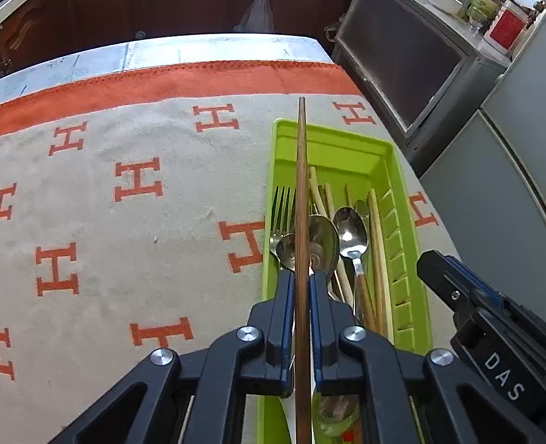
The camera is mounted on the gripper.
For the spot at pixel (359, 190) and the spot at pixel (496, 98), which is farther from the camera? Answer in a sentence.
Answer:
It would be the spot at pixel (496, 98).
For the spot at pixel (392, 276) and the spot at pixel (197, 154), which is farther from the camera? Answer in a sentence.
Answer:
It would be the spot at pixel (197, 154).
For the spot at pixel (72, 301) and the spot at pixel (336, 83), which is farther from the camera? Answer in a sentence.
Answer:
It would be the spot at pixel (336, 83).
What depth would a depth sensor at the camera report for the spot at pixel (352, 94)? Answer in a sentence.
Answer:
The camera is 13.9 in from the spot at pixel (352, 94).
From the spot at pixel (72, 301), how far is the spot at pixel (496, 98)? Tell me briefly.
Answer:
~29.2 in
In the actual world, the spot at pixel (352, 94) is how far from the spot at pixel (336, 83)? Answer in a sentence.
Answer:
That's roughly 1.2 in.
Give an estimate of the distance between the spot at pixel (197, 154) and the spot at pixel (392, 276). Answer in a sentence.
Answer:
I get 8.2 in.
